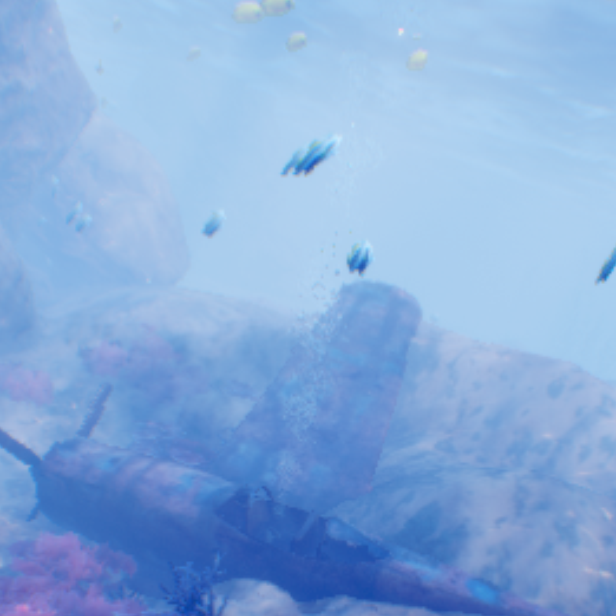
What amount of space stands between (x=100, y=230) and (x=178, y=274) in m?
3.13

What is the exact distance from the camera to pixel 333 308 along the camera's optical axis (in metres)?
15.1

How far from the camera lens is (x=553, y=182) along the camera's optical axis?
6017cm

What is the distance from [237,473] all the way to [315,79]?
3782 centimetres

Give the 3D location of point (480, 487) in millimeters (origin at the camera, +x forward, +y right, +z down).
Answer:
(9851, 2351, 2448)

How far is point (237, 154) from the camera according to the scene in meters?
56.1

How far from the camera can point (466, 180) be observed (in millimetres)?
73691

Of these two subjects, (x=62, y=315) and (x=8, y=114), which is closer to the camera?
(x=8, y=114)

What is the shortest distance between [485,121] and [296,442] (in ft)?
118

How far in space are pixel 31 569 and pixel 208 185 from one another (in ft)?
155

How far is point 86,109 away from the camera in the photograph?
2380cm

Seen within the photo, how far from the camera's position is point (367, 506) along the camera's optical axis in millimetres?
10829

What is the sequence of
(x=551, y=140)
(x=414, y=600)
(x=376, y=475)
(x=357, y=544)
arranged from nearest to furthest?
(x=414, y=600) → (x=357, y=544) → (x=376, y=475) → (x=551, y=140)

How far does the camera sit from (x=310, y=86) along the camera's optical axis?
4938cm

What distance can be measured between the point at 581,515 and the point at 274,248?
1776 inches

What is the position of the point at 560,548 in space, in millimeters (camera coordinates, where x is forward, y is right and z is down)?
(8765, 3145, 2977)

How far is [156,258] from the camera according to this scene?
28069 millimetres

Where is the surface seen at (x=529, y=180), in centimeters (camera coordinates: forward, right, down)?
(6241, 1771, -937)

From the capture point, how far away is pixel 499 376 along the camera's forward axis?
15.2m

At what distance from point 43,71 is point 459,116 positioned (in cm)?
2914

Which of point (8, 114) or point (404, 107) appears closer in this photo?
point (8, 114)

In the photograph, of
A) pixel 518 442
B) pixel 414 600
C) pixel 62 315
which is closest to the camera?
pixel 414 600

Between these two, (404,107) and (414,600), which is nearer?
(414,600)
